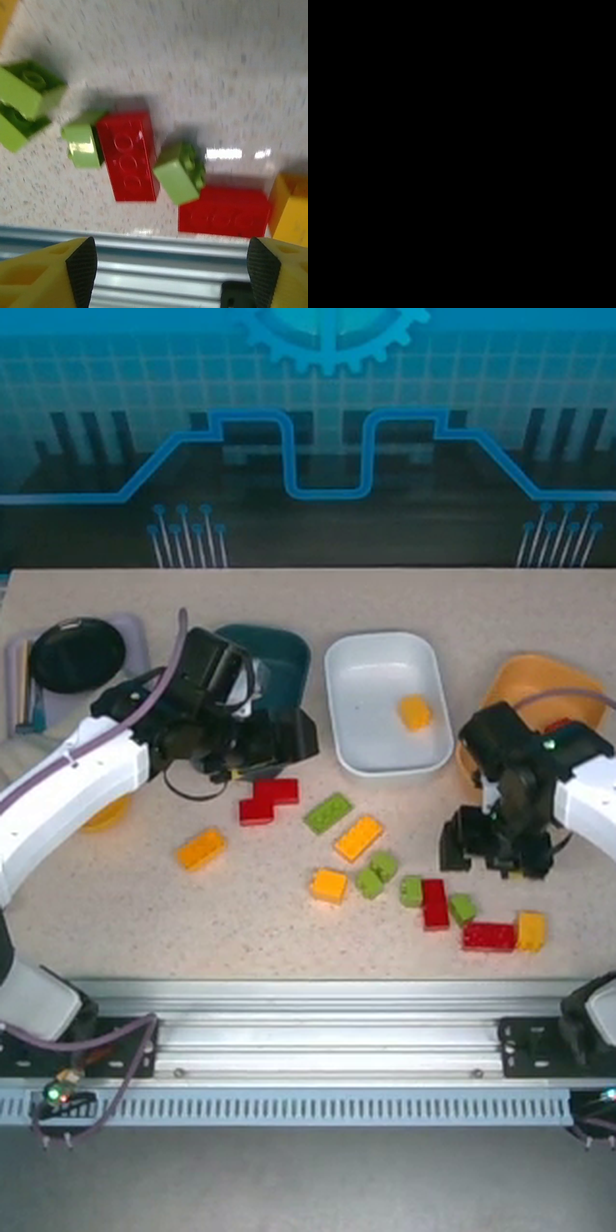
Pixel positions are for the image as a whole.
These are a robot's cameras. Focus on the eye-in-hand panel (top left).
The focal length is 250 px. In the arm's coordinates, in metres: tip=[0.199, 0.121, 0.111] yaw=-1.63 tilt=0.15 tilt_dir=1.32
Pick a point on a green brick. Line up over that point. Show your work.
Green brick: pixel (180, 172)
Spot straight below the gripper: (187, 161)
Offset right in the picture ≈ -0.005 m
Offset up in the picture ≈ -0.005 m
Picture right, in the arm's axes = (cos(yaw), sin(yaw)) = (cos(-1.63), sin(-1.63)) = (-0.059, -0.998)
Picture up, in the arm's axes = (-sin(yaw), cos(yaw)) = (0.998, -0.059)
Move = offset right × picture right + offset up × picture up = -0.005 × (-0.059, -0.998) + (-0.005) × (0.998, -0.059) = (-0.005, 0.005) m
Goal = tip + move = (0.199, 0.121) + (-0.005, 0.005) = (0.194, 0.126) m
Distance to move = √((-0.005)² + 0.005²) = 0.007 m
Lined up already (within 0.02 m)? 0.007 < 0.02, so yes
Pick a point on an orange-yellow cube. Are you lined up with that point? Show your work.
Orange-yellow cube: pixel (302, 208)
Spot straight below the gripper: (187, 161)
Offset right in the picture ≈ 0.074 m
Offset up in the picture ≈ -0.028 m
Picture right, in the arm's axes = (cos(yaw), sin(yaw)) = (cos(-1.63), sin(-1.63)) = (-0.059, -0.998)
Picture up, in the arm's axes = (-sin(yaw), cos(yaw)) = (0.998, -0.059)
Move = offset right × picture right + offset up × picture up = 0.074 × (-0.059, -0.998) + (-0.028) × (0.998, -0.059) = (-0.032, -0.072) m
Goal = tip + move = (0.199, 0.121) + (-0.032, -0.072) = (0.167, 0.049) m
Distance to move = √((-0.032)² + (-0.072)²) = 0.079 m
Lined up (within 0.02 m)? 0.079 ≥ 0.02, so no
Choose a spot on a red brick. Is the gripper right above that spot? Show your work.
Red brick: pixel (133, 154)
Spot straight below the gripper: (187, 161)
Offset right in the picture ≈ -0.037 m
Offset up in the picture ≈ 0.001 m
Picture right, in the arm's axes = (cos(yaw), sin(yaw)) = (cos(-1.63), sin(-1.63)) = (-0.059, -0.998)
Picture up, in the arm's axes = (-sin(yaw), cos(yaw)) = (0.998, -0.059)
Move = offset right × picture right + offset up × picture up = -0.037 × (-0.059, -0.998) + 0.001 × (0.998, -0.059) = (0.003, 0.037) m
Goal = tip + move = (0.199, 0.121) + (0.003, 0.037) = (0.202, 0.158) m
Distance to move = √(0.003² + 0.037²) = 0.037 m
Lined up (within 0.02 m)? 0.037 ≥ 0.02, so no
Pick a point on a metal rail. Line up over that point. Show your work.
Metal rail: pixel (154, 237)
Spot straight below the gripper: (187, 161)
Offset right in the picture ≈ -0.032 m
Offset up in the picture ≈ -0.097 m
Picture right, in the arm's axes = (cos(yaw), sin(yaw)) = (cos(-1.63), sin(-1.63)) = (-0.059, -0.998)
Picture up, in the arm's axes = (-sin(yaw), cos(yaw)) = (0.998, -0.059)
Move = offset right × picture right + offset up × picture up = -0.032 × (-0.059, -0.998) + (-0.097) × (0.998, -0.059) = (-0.095, 0.038) m
Goal = tip + move = (0.199, 0.121) + (-0.095, 0.038) = (0.104, 0.159) m
Distance to move = √((-0.095)² + 0.038²) = 0.102 m
Lined up already (within 0.02 m)? 0.102 ≥ 0.02, so no
